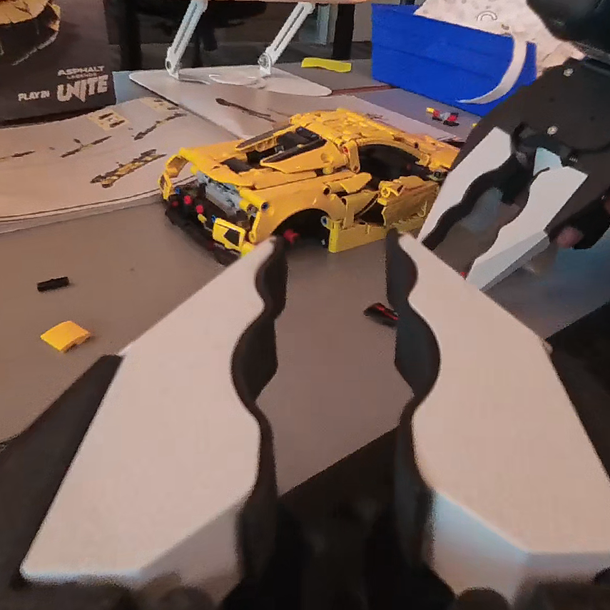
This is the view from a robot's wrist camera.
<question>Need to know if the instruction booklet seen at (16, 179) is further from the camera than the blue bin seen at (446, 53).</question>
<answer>no</answer>
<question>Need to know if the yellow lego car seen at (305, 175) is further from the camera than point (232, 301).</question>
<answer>yes</answer>
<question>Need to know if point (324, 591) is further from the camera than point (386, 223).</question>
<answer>no</answer>
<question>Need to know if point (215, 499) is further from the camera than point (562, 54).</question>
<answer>no</answer>
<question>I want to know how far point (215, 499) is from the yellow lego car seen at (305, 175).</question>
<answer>329 mm</answer>
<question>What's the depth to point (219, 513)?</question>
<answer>70 mm</answer>
